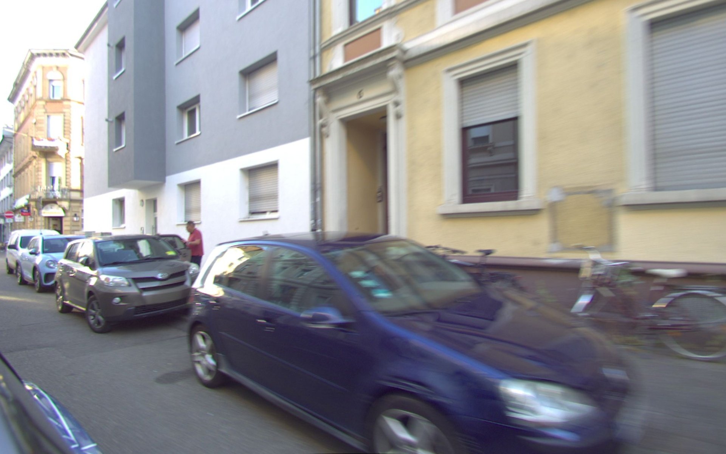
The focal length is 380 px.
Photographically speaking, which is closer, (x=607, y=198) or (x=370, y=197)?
(x=607, y=198)

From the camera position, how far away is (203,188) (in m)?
11.6

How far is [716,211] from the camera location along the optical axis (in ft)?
13.3

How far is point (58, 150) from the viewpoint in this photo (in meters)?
30.7

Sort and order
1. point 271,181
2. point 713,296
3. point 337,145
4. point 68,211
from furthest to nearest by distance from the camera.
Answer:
point 68,211
point 271,181
point 337,145
point 713,296

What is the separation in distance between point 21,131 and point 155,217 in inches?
1480

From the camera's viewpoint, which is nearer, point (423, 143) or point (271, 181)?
point (423, 143)

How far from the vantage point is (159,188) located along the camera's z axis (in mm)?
13918

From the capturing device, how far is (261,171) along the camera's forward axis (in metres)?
10.0

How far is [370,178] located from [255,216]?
11.6ft

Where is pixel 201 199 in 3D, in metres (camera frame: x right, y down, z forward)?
(-4.83, -0.77, 11.69)

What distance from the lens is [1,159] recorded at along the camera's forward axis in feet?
169

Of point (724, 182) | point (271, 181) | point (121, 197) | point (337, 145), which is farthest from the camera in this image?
point (121, 197)

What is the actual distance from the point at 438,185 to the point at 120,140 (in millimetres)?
13247

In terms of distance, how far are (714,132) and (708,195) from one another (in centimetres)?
76

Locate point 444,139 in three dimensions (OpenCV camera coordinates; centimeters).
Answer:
(143, -138, 620)

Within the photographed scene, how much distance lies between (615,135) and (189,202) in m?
12.2

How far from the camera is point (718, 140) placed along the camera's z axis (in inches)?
163

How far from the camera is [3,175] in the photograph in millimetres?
50305

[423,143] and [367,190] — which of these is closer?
[423,143]

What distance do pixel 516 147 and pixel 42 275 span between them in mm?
13340

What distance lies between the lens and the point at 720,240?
4.02 metres

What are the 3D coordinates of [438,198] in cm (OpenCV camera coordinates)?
(135, -44, 629)
